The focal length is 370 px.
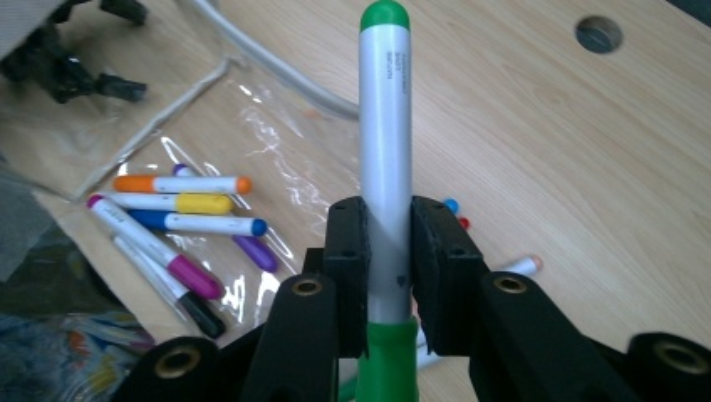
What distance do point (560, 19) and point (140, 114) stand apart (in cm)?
44.8

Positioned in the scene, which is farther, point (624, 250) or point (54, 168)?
point (54, 168)

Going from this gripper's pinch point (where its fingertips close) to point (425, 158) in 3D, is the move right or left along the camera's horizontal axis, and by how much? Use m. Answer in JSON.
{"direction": "right", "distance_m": 0.057}

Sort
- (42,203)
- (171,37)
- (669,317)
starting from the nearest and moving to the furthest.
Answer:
(669,317) < (42,203) < (171,37)

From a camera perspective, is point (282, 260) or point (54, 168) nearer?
point (282, 260)

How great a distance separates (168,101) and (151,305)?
0.651 ft

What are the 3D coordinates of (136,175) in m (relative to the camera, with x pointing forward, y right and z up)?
(0.341, -0.205, 0.024)

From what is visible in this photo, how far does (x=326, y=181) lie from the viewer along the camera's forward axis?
33.8 cm

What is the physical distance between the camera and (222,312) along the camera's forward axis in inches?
12.00

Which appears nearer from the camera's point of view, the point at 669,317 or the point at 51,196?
the point at 669,317

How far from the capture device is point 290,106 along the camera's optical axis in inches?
14.21

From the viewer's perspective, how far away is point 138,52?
384 millimetres

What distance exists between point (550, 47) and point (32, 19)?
17.07 inches

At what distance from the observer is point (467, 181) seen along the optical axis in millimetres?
337

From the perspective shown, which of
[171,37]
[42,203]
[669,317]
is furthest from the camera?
[171,37]

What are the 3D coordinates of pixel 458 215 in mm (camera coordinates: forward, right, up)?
(328, 93, -13)

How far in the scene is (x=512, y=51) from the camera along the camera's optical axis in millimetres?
376

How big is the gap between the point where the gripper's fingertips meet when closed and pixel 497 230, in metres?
0.242

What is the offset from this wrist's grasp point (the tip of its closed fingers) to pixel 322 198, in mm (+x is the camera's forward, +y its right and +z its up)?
(221, -38, 9)

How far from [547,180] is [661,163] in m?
0.110

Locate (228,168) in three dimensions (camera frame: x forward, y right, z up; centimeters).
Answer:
(34.2, -11.8, 3.1)

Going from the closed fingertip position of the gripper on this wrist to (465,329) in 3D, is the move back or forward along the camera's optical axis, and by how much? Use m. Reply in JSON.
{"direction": "back", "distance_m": 0.041}

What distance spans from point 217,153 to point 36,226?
215 mm

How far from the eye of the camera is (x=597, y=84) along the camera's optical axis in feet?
1.192

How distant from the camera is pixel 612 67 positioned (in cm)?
36.9

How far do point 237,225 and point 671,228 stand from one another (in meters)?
0.378

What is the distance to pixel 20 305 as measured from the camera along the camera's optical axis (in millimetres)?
371
